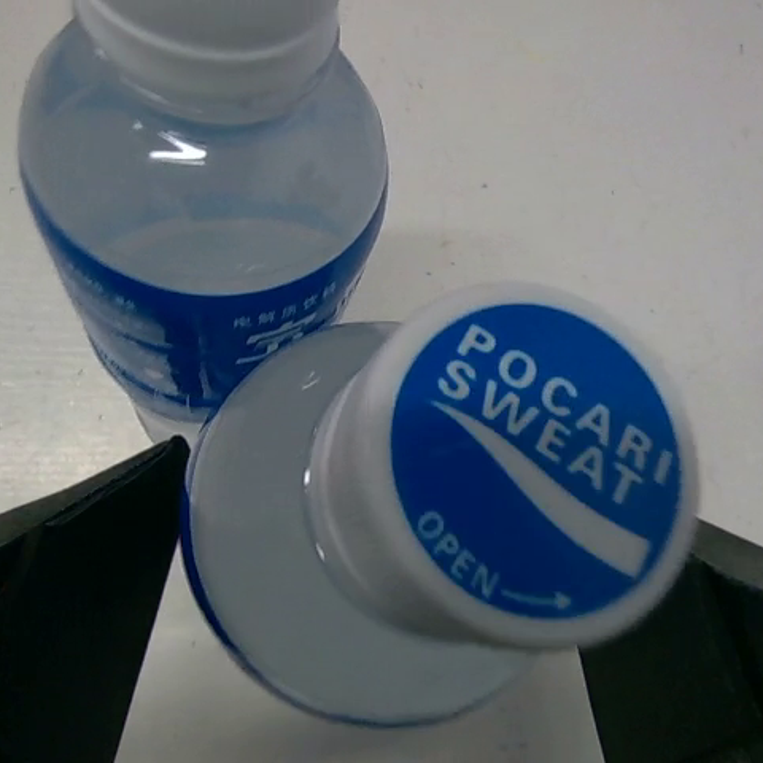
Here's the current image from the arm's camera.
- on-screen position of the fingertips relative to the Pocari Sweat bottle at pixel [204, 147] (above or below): below
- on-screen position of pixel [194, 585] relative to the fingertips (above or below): below
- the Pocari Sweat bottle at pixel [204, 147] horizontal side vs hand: left
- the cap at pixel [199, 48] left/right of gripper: left
